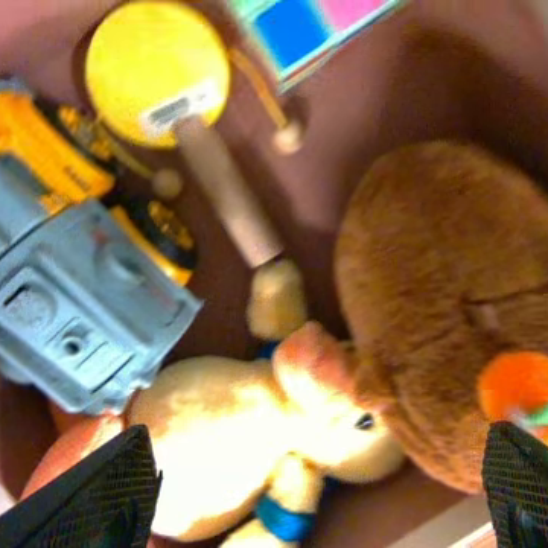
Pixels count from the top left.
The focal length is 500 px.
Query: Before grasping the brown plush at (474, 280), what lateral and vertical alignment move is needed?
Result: Right by 40 millimeters, up by 14 millimeters
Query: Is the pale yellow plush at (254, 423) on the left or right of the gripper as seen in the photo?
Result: Left
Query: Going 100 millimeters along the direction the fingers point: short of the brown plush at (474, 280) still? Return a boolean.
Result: False
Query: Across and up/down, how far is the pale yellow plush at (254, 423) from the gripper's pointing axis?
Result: Left by 24 millimeters, down by 49 millimeters
